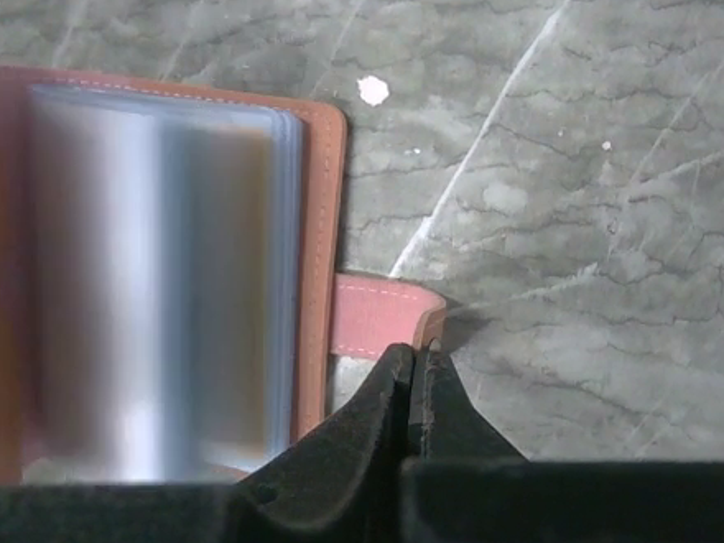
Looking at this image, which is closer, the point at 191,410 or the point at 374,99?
the point at 374,99

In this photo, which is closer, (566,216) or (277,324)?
(566,216)

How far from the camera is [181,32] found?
0.599 feet

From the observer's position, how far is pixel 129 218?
18.4cm

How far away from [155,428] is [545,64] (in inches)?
5.39

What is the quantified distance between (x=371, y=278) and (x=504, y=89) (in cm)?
5.6

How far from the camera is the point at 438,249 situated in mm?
173

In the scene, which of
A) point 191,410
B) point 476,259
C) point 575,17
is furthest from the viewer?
point 191,410

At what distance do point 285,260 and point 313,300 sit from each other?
0.012 metres

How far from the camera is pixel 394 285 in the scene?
178mm

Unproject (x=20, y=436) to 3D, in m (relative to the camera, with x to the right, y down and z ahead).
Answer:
(-0.086, 0.042, 0.192)

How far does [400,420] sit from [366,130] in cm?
8.7

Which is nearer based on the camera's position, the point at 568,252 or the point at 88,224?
the point at 568,252

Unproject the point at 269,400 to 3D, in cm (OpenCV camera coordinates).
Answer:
(-2.4, 3.4, 19.2)

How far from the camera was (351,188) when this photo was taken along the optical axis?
0.177 meters

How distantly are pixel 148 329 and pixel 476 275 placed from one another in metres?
0.085

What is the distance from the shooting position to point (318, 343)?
7.37 inches

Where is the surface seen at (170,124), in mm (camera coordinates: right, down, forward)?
(-45, -35, 176)

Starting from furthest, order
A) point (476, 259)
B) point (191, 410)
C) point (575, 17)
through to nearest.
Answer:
point (191, 410) → point (476, 259) → point (575, 17)

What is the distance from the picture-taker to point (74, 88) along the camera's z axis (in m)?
0.183

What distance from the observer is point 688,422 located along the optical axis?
0.161 metres

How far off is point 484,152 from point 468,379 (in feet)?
0.185

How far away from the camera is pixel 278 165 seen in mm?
176
